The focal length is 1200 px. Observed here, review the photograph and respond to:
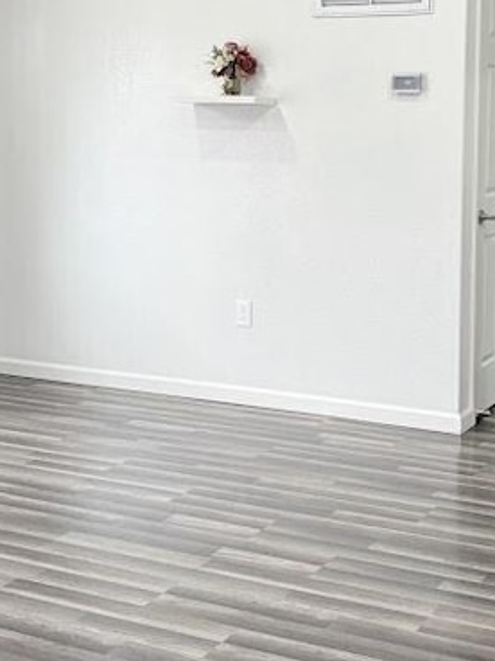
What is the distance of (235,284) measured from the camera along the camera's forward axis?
19.4 feet

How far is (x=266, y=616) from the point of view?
3505 mm

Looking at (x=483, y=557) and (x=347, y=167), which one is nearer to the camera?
(x=483, y=557)

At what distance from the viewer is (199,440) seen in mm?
5317

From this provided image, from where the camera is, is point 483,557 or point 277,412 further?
point 277,412

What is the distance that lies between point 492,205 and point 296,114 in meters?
1.03

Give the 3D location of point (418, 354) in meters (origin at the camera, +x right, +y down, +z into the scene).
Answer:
(0.78, 0.11, 5.44)

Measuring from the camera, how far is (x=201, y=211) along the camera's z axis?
5.95 meters

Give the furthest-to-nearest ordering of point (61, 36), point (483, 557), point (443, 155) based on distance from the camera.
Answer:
point (61, 36) > point (443, 155) > point (483, 557)

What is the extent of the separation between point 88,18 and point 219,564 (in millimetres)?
3334

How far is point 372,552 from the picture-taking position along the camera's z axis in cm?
398

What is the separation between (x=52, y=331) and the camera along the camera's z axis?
6557 mm

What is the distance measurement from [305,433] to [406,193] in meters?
1.17

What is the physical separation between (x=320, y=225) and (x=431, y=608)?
8.07ft

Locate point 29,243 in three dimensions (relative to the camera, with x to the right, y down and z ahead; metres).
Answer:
(-1.18, -0.48, 6.56)

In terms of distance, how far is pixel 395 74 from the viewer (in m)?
5.32

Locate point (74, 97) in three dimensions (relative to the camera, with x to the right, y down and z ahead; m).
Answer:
(-0.91, -1.22, 6.28)

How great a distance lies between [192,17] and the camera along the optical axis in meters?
5.82

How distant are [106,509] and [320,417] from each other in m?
1.52

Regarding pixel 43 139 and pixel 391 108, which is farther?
pixel 43 139

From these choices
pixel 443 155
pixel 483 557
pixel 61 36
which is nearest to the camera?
pixel 483 557

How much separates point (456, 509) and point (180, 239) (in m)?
2.27

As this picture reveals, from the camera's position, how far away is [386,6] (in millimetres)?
5285
